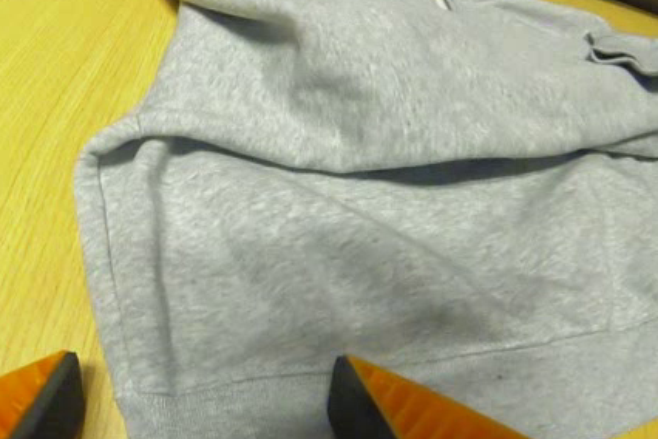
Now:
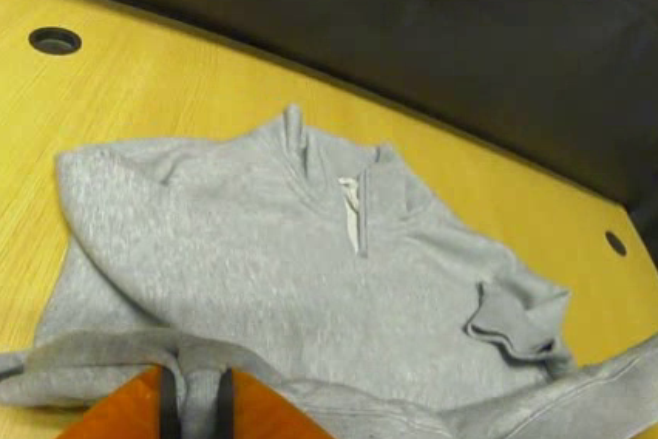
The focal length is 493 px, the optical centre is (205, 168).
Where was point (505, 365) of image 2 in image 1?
[637, 81]
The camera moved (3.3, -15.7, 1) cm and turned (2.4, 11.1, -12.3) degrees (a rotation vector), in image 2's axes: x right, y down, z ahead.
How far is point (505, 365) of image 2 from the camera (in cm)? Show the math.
Match in image 1: (637, 81)
Lens distortion: too large to triangulate
Depth by eye: about 29.5 cm
